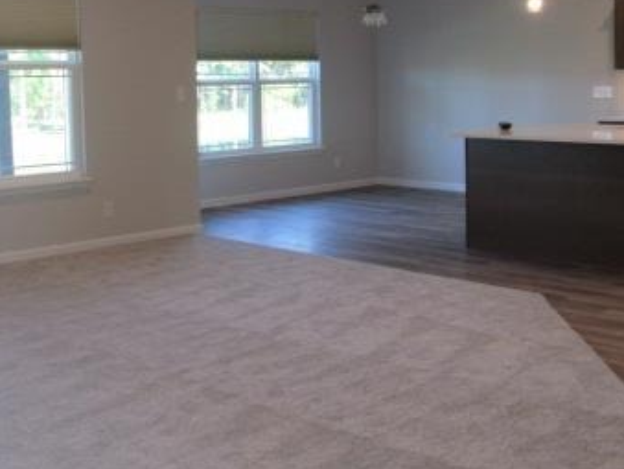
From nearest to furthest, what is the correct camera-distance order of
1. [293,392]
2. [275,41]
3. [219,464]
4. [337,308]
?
[219,464], [293,392], [337,308], [275,41]

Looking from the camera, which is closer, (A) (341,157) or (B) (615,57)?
(B) (615,57)

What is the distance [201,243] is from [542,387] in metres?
3.90

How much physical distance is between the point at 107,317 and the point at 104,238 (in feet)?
7.42

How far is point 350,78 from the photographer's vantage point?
1076 centimetres

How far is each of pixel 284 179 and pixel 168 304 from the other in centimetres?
483

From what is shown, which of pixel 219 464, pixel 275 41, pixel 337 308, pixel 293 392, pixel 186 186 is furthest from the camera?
pixel 275 41

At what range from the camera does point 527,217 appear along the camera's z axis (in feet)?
22.2

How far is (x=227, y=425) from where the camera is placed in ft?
11.9

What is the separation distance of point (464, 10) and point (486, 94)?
37.8 inches

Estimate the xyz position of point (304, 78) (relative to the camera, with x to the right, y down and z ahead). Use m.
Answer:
(-0.08, -1.76, 10.35)

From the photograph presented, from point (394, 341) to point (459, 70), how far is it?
6.08m

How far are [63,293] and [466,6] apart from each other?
5963 millimetres

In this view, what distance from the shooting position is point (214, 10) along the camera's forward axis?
30.2 ft

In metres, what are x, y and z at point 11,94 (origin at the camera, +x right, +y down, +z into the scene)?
(-2.21, -1.03, 6.76)

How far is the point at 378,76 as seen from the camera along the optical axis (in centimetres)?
1100

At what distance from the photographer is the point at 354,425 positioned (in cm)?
360

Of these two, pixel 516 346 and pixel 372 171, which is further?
pixel 372 171

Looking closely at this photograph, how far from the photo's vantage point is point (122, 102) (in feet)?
24.0

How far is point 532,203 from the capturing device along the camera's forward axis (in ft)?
22.0

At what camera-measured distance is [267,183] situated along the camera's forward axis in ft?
32.8

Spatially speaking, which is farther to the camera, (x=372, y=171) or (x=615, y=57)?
(x=372, y=171)

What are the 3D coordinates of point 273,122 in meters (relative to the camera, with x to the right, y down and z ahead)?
(-0.42, -1.23, 10.09)
